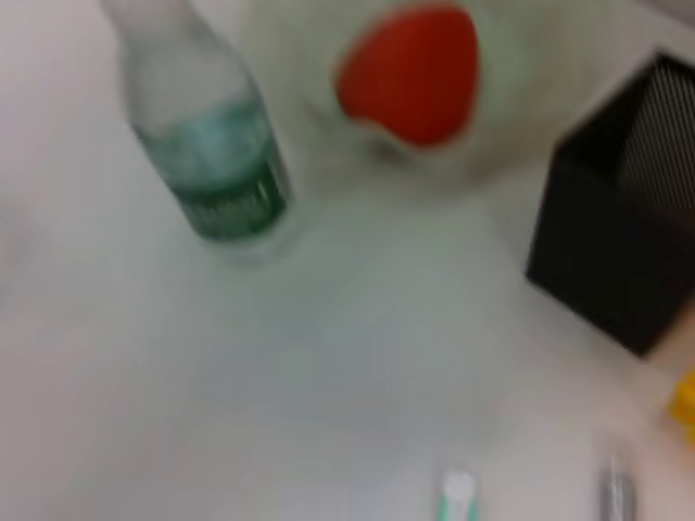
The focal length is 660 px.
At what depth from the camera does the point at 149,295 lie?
1.232 feet

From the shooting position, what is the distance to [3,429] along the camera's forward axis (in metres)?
0.341

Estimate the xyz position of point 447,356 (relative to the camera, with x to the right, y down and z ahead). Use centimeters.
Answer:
(4.7, 4.8, 33.1)

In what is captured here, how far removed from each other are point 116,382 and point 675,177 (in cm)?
29.7

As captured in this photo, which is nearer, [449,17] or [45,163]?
[449,17]

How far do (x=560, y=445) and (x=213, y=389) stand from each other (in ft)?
0.562

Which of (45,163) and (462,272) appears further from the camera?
(45,163)

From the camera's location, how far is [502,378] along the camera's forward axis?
322mm

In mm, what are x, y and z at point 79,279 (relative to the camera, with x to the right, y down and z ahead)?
(-161, 10, 388)

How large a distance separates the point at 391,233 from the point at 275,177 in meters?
0.087

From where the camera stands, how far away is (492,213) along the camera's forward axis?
0.376 m

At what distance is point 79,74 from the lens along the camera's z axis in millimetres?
497

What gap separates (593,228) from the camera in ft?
0.894

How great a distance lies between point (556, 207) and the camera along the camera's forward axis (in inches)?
11.06

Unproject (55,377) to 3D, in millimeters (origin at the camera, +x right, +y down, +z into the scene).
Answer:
(-159, 61, 354)

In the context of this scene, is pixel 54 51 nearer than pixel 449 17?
No

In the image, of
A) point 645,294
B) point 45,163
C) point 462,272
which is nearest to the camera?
point 645,294

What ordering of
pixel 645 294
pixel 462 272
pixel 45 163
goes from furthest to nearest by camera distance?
pixel 45 163
pixel 462 272
pixel 645 294

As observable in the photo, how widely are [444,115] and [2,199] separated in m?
0.290

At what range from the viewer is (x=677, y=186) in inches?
12.43

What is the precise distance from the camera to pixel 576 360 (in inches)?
12.68

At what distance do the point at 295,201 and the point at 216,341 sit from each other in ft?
0.328

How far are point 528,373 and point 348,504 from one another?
0.347ft
